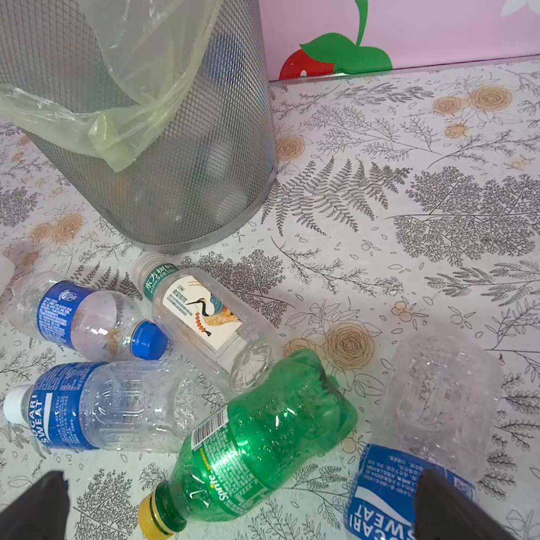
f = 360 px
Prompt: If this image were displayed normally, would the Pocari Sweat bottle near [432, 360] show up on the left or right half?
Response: right

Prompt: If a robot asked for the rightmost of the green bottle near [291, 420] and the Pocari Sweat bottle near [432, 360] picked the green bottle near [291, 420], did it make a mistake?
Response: yes

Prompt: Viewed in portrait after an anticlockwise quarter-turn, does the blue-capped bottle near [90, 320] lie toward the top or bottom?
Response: bottom

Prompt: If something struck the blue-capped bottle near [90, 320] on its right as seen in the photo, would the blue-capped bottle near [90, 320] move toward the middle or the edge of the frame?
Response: the edge

